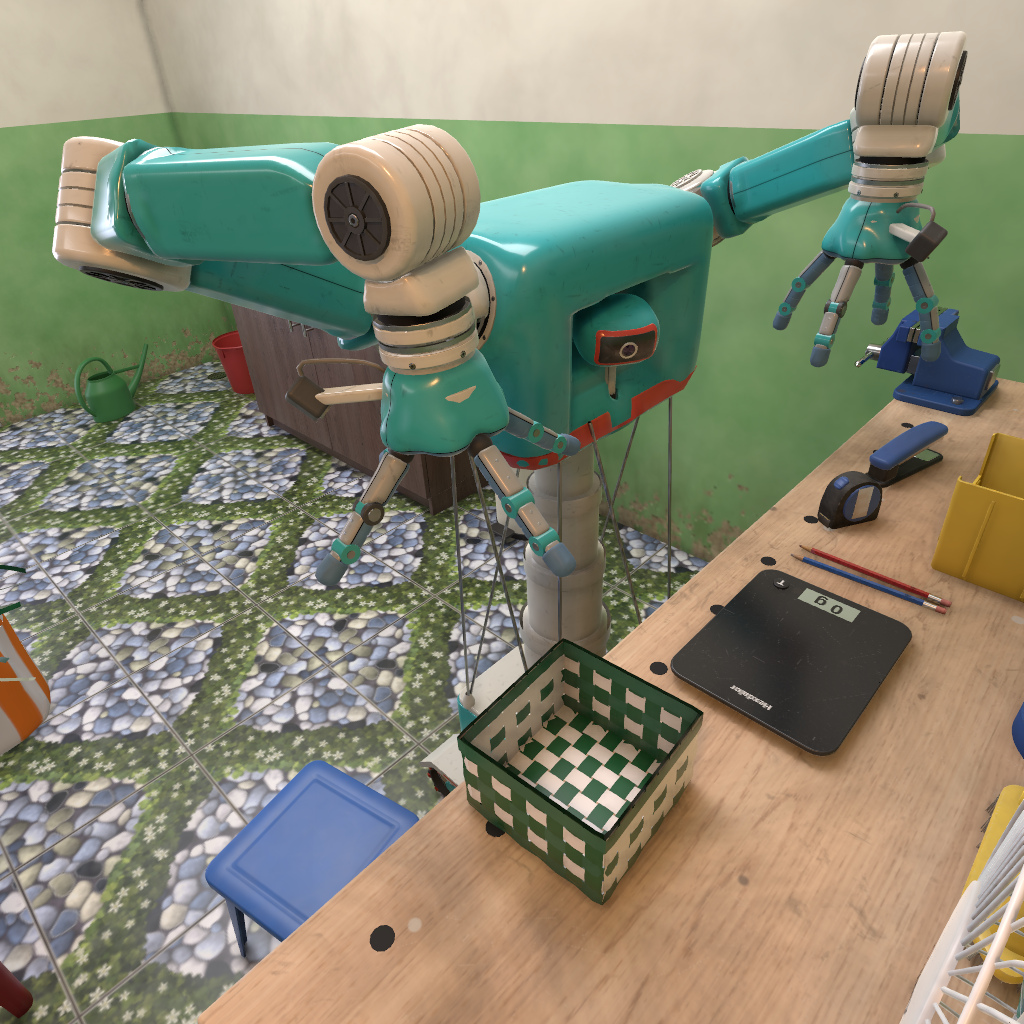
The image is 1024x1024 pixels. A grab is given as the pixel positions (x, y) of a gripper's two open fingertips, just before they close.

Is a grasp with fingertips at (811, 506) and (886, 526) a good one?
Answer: No

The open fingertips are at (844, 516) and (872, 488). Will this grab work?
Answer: Yes

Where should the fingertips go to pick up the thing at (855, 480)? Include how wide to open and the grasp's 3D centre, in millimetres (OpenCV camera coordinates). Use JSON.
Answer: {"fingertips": [[816, 487], [889, 505]], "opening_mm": 90, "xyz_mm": [445, -20, 914]}

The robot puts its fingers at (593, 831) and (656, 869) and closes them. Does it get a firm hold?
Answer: No

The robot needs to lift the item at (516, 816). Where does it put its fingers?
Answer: [[632, 777], [684, 809]]

